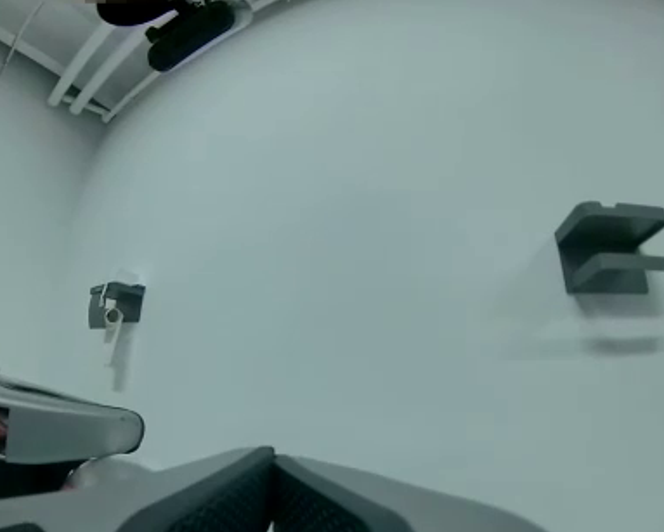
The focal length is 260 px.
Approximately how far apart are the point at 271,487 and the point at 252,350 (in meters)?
0.41

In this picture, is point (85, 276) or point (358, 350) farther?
point (85, 276)

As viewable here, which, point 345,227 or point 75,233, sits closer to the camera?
point 345,227

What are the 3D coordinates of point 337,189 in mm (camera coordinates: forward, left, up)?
(533, -12, 152)

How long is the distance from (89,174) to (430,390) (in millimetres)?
2212

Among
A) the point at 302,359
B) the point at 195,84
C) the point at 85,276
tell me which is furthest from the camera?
the point at 195,84

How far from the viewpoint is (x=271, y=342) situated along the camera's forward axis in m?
0.45

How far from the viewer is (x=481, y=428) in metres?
0.30

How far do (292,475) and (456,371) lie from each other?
0.34 meters

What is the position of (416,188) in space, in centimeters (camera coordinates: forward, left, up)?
(47.9, -15.3, 14.1)

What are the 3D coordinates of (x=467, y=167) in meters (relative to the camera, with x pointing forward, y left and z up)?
(0.464, -0.244, 0.181)

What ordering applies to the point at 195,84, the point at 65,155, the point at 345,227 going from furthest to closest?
the point at 65,155 → the point at 195,84 → the point at 345,227

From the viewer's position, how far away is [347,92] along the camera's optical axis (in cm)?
64.1

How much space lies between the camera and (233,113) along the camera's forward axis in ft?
2.61

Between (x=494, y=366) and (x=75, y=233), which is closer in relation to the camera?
(x=494, y=366)

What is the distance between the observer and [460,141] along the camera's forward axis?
0.49 metres

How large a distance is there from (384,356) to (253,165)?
0.55 meters

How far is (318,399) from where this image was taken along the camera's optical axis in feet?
1.27

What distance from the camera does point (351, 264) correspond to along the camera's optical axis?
0.46 meters

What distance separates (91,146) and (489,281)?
2.41 metres

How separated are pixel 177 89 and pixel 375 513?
5.513ft

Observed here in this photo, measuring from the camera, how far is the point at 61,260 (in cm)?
108.1

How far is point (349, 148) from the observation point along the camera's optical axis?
566 mm
